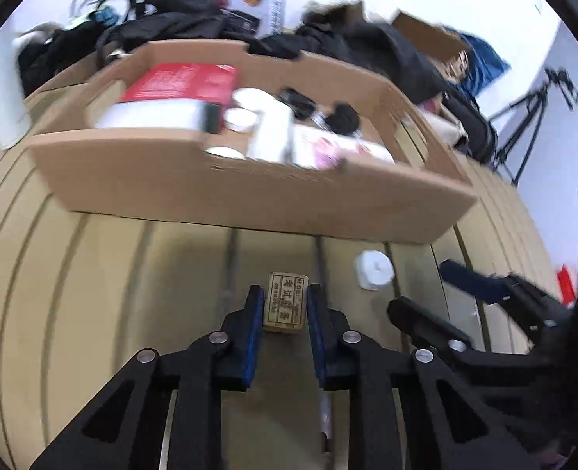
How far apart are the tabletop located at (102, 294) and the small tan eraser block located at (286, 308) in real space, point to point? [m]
Estimated: 0.109 m.
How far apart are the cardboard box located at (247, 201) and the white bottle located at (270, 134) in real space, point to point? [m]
Estimated: 0.081 m.
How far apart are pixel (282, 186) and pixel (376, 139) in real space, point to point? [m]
Estimated: 0.201 m.
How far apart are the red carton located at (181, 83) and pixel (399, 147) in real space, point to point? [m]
Estimated: 0.239 m.
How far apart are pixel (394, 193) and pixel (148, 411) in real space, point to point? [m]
Estimated: 0.150 m.
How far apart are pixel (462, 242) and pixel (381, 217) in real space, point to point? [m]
Estimated: 0.149 m.
